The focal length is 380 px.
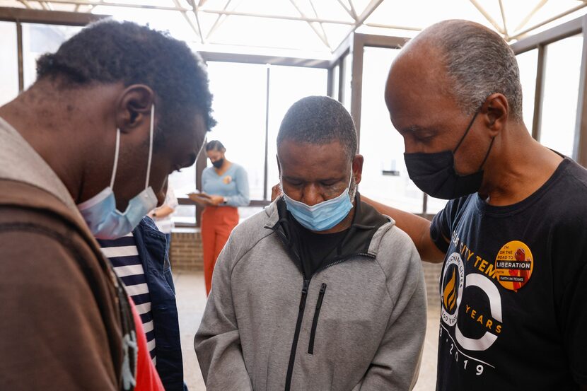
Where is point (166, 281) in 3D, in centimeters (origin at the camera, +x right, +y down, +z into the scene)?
(-49, 34, 146)

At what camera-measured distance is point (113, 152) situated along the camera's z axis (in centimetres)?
64

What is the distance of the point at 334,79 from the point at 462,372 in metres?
4.86

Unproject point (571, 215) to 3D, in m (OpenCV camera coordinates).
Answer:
(0.64, 0.05, 0.87)

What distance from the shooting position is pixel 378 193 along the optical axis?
15.9ft

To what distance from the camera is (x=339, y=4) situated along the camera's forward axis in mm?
5055

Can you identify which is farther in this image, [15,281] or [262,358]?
[262,358]

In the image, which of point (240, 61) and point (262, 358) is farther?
point (240, 61)

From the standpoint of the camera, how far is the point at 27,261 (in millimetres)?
420

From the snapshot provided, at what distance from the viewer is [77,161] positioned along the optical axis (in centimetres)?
60

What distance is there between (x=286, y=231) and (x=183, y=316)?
3.30 m

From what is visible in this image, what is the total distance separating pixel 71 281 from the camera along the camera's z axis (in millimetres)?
444

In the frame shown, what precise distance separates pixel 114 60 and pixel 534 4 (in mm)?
5044

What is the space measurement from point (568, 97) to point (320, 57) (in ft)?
10.5

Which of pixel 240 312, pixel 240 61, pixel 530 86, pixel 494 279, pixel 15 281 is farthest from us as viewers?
pixel 240 61

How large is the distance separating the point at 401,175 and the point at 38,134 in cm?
458

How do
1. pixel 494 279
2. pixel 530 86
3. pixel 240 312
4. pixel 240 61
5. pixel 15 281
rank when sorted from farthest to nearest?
pixel 240 61, pixel 530 86, pixel 240 312, pixel 494 279, pixel 15 281

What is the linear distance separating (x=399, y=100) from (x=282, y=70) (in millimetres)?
4749

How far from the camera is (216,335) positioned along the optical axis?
3.90 ft

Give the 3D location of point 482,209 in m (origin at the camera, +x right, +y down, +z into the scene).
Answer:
(0.55, 0.04, 1.10)

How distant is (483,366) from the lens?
1014mm

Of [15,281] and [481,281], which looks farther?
[481,281]

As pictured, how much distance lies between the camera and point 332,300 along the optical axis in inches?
45.9
